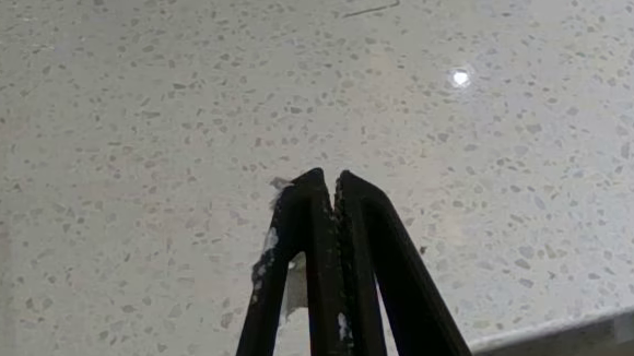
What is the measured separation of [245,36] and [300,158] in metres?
0.064

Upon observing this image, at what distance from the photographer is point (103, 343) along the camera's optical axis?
21.2 cm

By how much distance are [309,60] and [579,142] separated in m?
0.106

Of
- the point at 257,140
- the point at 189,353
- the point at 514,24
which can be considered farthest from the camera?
the point at 514,24

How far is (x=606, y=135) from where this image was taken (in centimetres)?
26.9

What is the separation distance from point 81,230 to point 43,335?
0.039 m

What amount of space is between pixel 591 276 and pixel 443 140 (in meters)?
0.070

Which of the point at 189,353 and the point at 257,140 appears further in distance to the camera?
the point at 257,140

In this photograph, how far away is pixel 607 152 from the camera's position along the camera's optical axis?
26.4cm

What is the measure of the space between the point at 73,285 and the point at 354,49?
0.142m

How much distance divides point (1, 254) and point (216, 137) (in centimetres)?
8.5

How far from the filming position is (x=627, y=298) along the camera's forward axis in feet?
0.761

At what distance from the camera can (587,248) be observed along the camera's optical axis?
0.791 feet

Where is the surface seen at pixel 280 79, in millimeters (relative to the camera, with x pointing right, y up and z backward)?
(-15, 38, -276)

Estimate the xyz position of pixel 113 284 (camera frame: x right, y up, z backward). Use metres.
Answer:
(-0.067, -0.035, -0.224)

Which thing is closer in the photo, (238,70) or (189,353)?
(189,353)

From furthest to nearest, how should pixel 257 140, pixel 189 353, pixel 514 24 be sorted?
pixel 514 24 > pixel 257 140 > pixel 189 353

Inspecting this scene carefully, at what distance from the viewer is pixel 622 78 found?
0.938 feet

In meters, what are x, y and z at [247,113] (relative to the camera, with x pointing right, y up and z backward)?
(-0.027, 0.024, -0.266)

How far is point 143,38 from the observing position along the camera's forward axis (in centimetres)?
28.5

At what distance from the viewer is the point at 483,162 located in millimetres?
259

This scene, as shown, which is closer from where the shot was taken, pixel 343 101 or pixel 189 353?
pixel 189 353

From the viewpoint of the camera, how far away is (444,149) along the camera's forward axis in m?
0.262
